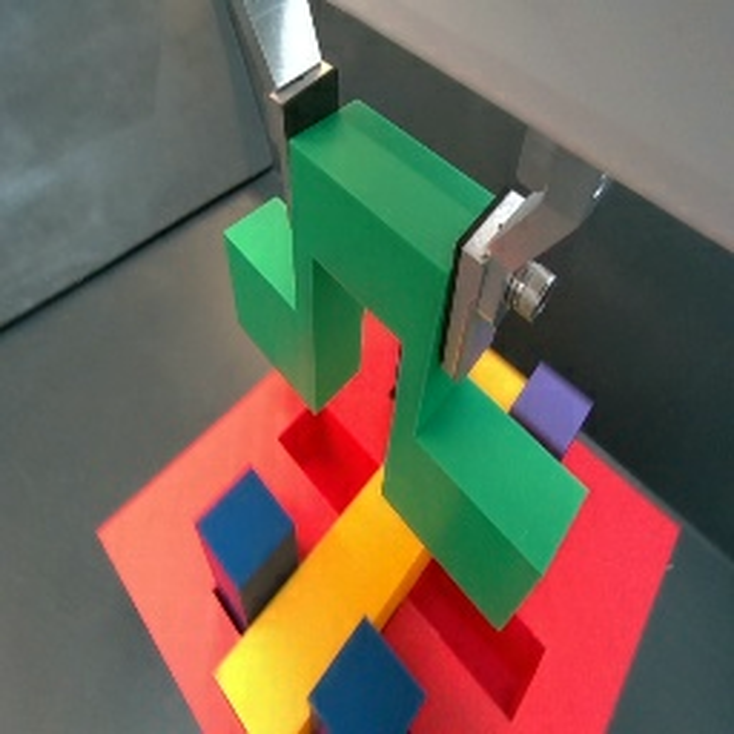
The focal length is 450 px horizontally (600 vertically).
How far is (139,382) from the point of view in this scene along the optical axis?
0.353 m

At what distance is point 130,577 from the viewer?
225 mm

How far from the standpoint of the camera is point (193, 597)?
0.222m

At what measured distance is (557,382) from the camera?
23.0 centimetres

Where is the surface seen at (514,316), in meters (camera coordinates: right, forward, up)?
(0.127, 0.364, 0.030)

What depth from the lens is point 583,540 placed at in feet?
0.809

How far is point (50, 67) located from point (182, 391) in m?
0.261

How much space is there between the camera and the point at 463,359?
0.414ft

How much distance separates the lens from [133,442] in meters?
0.326

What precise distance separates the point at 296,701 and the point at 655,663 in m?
0.225

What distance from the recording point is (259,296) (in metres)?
0.197

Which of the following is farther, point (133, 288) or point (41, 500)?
point (133, 288)

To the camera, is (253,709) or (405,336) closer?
(405,336)

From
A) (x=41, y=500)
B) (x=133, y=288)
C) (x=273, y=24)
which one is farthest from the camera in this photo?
(x=133, y=288)

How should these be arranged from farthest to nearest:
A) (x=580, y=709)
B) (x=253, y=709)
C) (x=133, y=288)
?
(x=133, y=288) → (x=580, y=709) → (x=253, y=709)

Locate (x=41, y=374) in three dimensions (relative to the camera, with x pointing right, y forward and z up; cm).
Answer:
(-25.2, 35.2, -0.5)

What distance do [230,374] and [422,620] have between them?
21.5 cm

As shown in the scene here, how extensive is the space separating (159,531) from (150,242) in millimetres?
273

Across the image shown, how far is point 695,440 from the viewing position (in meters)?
0.293

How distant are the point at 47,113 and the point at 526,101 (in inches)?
18.26

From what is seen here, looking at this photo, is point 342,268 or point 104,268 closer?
point 342,268

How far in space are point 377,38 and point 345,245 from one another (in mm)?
304

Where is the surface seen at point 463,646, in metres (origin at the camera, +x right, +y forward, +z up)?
(0.060, 0.256, -0.121)
